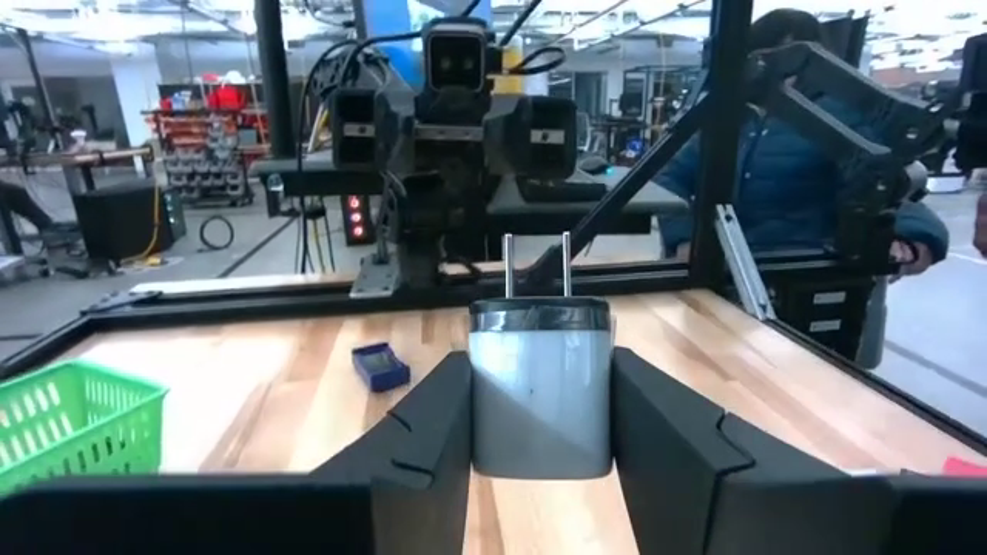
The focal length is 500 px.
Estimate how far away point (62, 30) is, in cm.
396.3
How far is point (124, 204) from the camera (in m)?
3.525
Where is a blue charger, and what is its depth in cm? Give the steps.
Position in the image: (386, 372)
Endpoints: (358, 372), (400, 362)
Span in pixels = √((400 − 358)² + (372 − 362)²) = 43 px
Real span ≈ 3.6 cm
Distance = focal length × real span ÷ span in pixels = 500 × 3.6 ÷ 43 = 41.9 cm
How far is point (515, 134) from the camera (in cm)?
36.8
